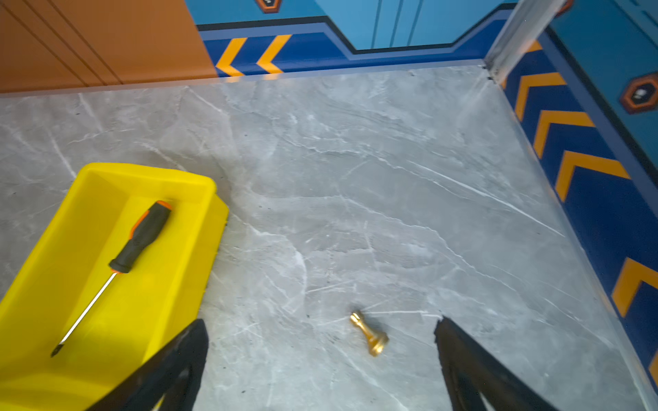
**Question:** Taking pixel (360, 285) as the closer one, how much farther is pixel (331, 113)? A rough figure will do.
**Answer:** 11 centimetres.

**Question:** For this image, is the camera closer to pixel (138, 308) or not, when compared with pixel (503, 113)? Return a boolean.
**Answer:** True

**Question:** Estimate the camera's range to pixel (333, 95). A rough figure will do.
**Answer:** 43 centimetres.

**Question:** How far away does pixel (207, 130) sit from the point where this was shot? A rough figure will do.
**Answer:** 41 centimetres.

**Question:** Estimate how far from the lens pixel (308, 293) is. A rough figure will do.
**Answer:** 30 centimetres.

**Question:** I want to know how far pixel (207, 130) is from pixel (308, 293). A rough figure will do.
**Answer:** 31 centimetres.

